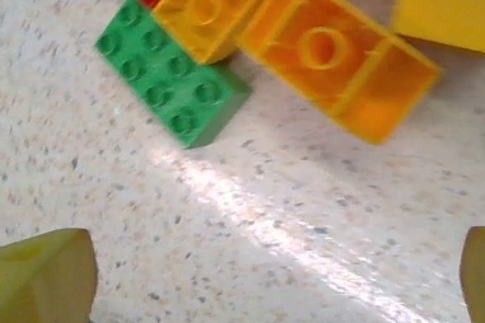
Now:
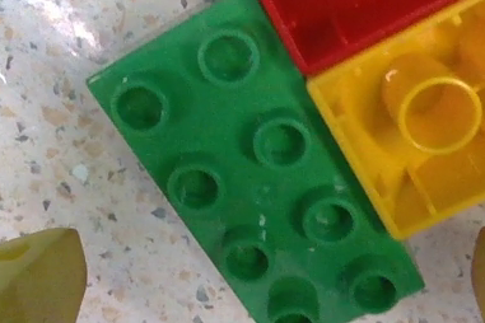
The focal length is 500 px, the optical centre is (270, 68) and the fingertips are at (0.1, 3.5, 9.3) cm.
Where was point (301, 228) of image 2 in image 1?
[174, 76]
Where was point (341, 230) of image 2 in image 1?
[186, 70]
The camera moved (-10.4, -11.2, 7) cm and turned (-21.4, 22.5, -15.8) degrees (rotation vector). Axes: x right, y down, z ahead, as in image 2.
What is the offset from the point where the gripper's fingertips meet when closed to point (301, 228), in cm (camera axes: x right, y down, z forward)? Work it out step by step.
Match in image 1: (174, 76)
Lens distortion: small
Without the rotation = (174, 76) rotated by (21.4, -22.5, 15.8) degrees = (-46, -204)
Disparity in y = -204 - 228 = -432 px
Pixels from centre = -204 - 68 = -272 px
Depth = (focal length × move down - pixels from centre × move ahead) / disparity = (500 × (-11.2) - (-272) × 7) / (-432) = (-5600 - (-1904)) / (-432) = -3696 / (-432) = 8.6 cm
Right of the camera = (x - centre x) × depth / focal length = (301 - 270) × 8.6 / 500 = 0.5 cm
Down from the camera = (y - centre y) × depth / focal length = (228 - 68) × 8.6 / 500 = 2.8 cm
Offset = (right, down, depth) - fingertips = (0.5, 2.8, 8.6) - (0.1, 3.5, 9.3) = (0.4, -0.7, -0.7) cm
Would the fingertips close on that exact spot? yes
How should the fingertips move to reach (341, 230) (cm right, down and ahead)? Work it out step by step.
Match in image 1: (186, 70)
Lens distortion: small
Without the rotation = (186, 70) rotated by (21.4, -22.5, 15.8) degrees = (-28, -206)
Disparity in y = -206 - 230 = -436 px
Pixels from centre = -206 - 68 = -274 px
Depth = (focal length × move down - pixels from centre × move ahead) / disparity = (500 × (-11.2) - (-274) × 7) / (-436) = (-5600 - (-1918)) / (-436) = -3682 / (-436) = 8.4 cm
Right of the camera = (x - centre x) × depth / focal length = (341 - 270) × 8.4 / 500 = 1.2 cm
Down from the camera = (y - centre y) × depth / focal length = (230 - 68) × 8.4 / 500 = 2.7 cm
Offset = (right, down, depth) - fingertips = (1.2, 2.7, 8.4) - (0.1, 3.5, 9.3) = (1.1, -0.8, -0.9) cm
Would the fingertips close on that exact spot? yes
